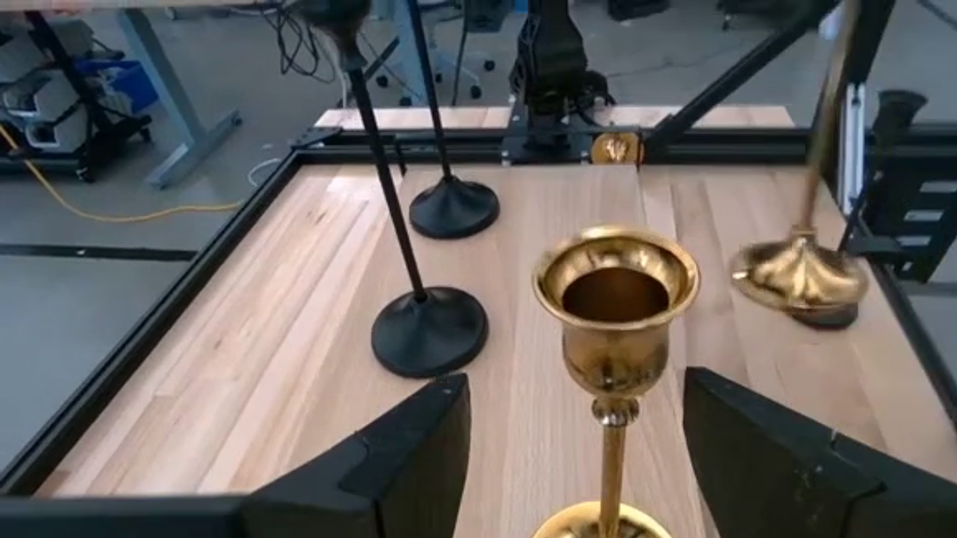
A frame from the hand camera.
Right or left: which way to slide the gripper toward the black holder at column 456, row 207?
I'm going with left.
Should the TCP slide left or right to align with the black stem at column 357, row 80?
My answer: left.
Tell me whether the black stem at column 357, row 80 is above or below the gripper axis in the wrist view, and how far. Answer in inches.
I'd say 2.6 in up.
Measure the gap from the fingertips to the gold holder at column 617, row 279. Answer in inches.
1.0 in from the fingertips.
